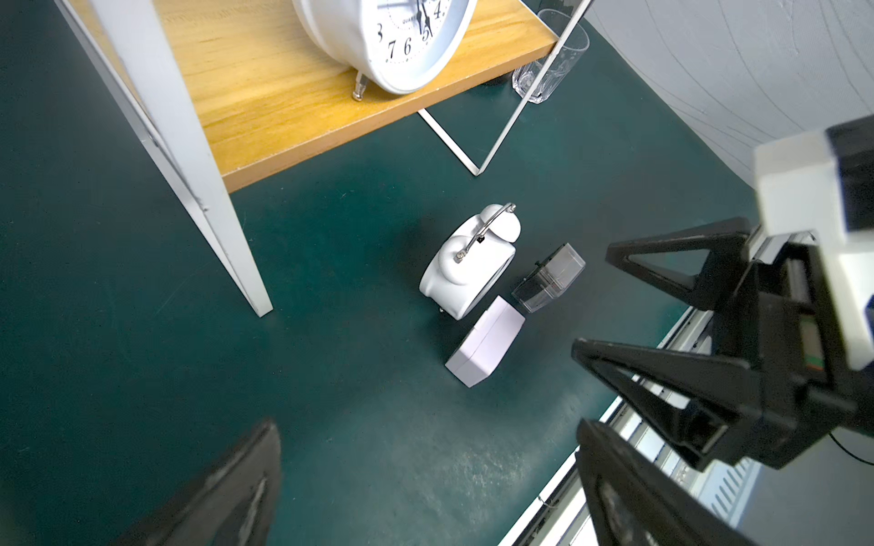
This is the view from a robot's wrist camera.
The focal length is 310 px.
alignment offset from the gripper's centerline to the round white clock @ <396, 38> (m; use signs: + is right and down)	-0.02, -0.11
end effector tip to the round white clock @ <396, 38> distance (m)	0.16
